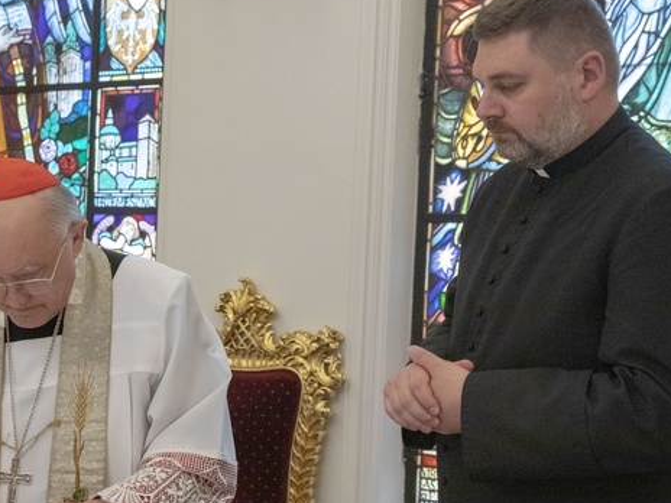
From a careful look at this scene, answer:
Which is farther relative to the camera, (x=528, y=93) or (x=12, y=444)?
(x=12, y=444)

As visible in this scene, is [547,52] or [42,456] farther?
[42,456]

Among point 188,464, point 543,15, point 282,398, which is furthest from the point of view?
point 282,398

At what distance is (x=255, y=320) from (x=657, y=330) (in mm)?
2788

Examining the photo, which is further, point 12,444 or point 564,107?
point 12,444

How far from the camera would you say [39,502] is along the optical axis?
123 inches

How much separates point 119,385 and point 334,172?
73.9 inches

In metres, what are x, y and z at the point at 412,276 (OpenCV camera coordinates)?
(0.30, 0.10, 4.94)

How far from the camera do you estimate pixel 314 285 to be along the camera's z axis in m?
4.93

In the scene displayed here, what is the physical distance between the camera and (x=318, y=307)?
4909 millimetres

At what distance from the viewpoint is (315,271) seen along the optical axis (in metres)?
4.92

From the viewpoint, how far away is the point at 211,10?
5.24 meters

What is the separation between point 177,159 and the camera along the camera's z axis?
528 centimetres

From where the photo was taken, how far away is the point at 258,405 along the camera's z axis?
4449 mm

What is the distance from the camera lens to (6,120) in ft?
19.9

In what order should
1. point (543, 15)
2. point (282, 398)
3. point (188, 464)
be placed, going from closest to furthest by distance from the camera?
point (543, 15)
point (188, 464)
point (282, 398)

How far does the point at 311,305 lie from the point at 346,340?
0.20 metres

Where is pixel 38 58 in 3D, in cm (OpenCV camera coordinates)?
(-142, -92, 600)

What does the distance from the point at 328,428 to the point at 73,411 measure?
1.83 m

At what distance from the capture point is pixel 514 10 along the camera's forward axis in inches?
98.6

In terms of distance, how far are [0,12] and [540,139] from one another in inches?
167

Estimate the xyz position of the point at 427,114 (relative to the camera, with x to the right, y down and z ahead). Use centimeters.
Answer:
(36, -53, 497)

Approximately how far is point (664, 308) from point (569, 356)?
26 cm
